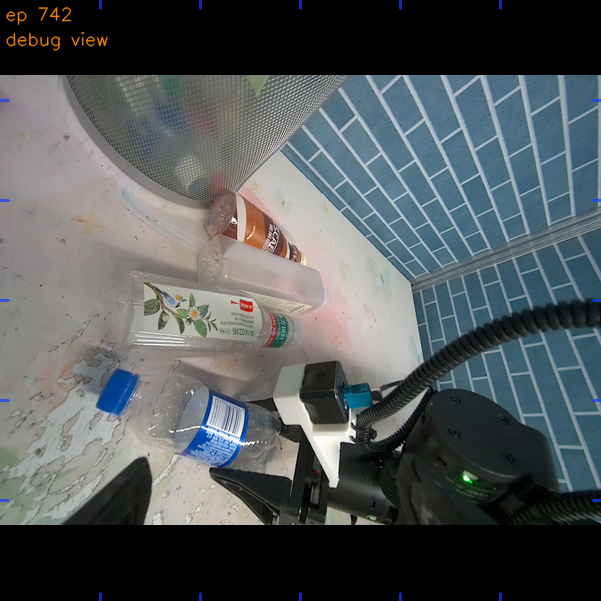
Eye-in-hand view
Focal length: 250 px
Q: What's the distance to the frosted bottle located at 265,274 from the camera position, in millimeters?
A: 303
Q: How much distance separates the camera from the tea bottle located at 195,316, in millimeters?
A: 210
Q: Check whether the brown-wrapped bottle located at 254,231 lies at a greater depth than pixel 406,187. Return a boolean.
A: False
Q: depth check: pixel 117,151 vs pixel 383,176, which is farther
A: pixel 383,176
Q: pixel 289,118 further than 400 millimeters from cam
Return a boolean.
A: False
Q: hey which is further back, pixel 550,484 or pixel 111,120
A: pixel 111,120
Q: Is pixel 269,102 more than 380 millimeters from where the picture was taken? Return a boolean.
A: False
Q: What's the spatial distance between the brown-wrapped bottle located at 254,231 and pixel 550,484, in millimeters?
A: 305
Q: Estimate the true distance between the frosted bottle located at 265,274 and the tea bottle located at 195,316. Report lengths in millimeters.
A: 113
